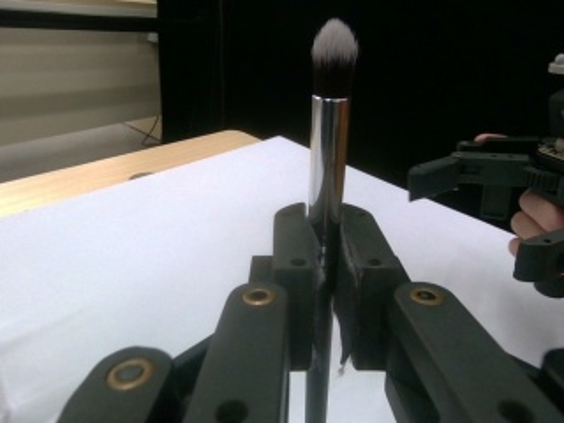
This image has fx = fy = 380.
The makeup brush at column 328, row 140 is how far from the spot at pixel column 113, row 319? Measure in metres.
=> Approximately 0.249 m.
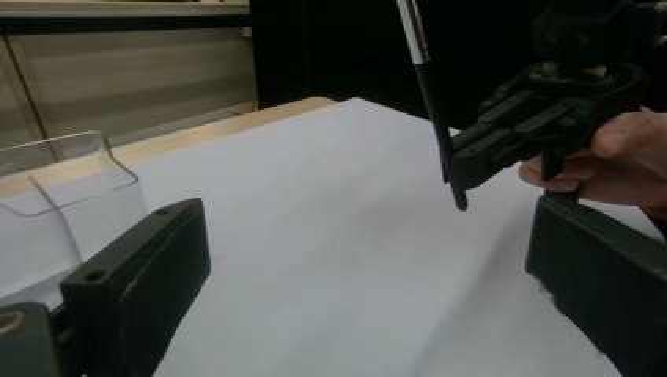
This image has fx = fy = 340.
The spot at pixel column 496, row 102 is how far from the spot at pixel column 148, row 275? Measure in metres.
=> Approximately 0.232 m.
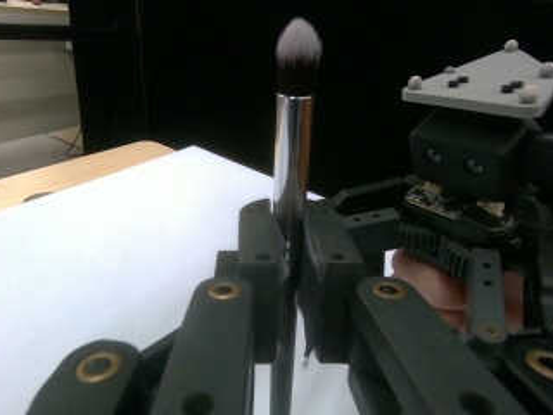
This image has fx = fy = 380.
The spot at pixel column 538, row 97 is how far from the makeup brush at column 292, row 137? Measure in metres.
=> Approximately 0.121 m.
